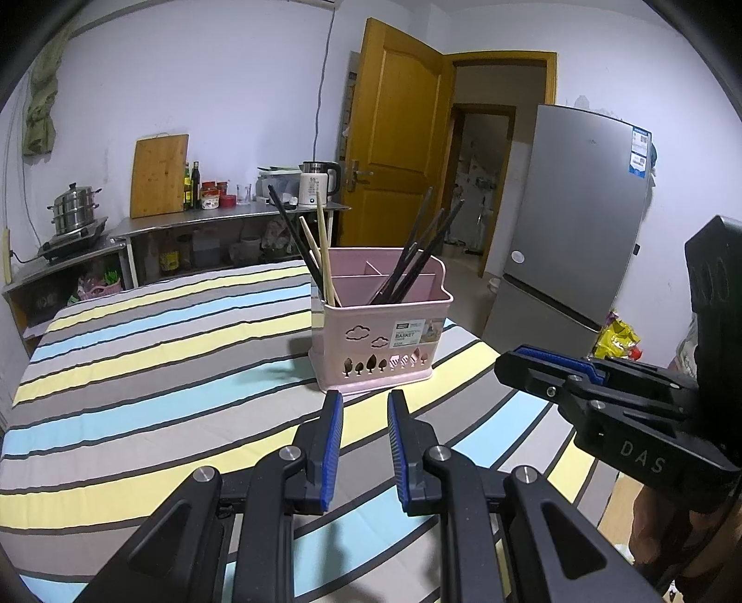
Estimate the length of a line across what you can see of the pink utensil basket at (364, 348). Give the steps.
Real size ~ 17.3 cm
Edges: (378, 388), (384, 248)
Size in pixels = sqrt((384 - 378)**2 + (388 - 248)**2) = 140 px
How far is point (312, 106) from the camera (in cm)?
138.1
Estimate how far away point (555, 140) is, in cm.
72.4
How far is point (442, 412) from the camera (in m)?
0.305
